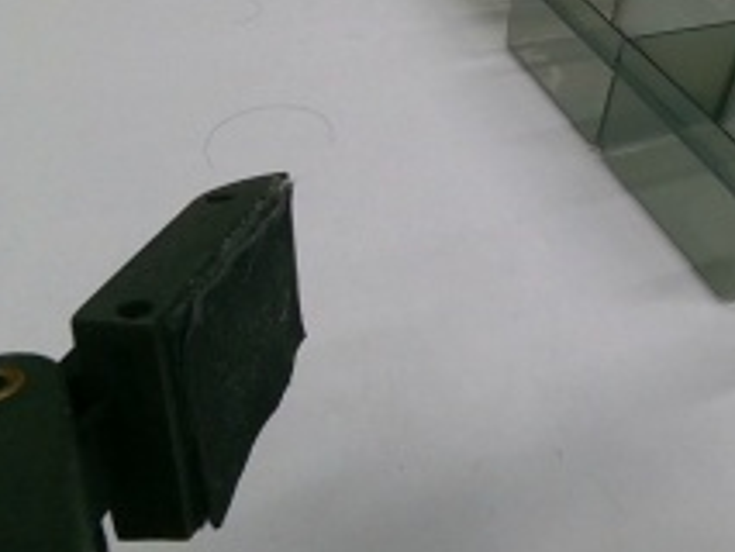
At what distance from the camera does the point at (x=698, y=460) appear (cm)? Digits only.
Answer: 15.3
Depth reading at the point at (x=436, y=22) (cm)? Digits only.
Answer: 26.7
What's the distance from my viewpoint to the point at (x=477, y=322) (cm)? Digits only.
Answer: 17.8
What's the length of the vector from the point at (x=698, y=460) to the point at (x=477, y=322) (cm)? Digits only.
Answer: 5.8
